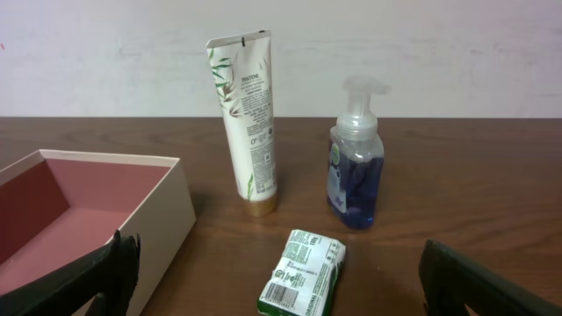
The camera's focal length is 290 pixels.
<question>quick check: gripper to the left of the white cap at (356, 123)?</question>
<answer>yes</answer>
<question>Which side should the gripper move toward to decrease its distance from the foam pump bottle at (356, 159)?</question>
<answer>right</answer>
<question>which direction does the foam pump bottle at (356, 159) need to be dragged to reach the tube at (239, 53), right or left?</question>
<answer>left</answer>
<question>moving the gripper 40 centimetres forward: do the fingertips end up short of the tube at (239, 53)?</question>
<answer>no</answer>
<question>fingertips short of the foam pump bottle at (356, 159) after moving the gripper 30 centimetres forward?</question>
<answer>no</answer>
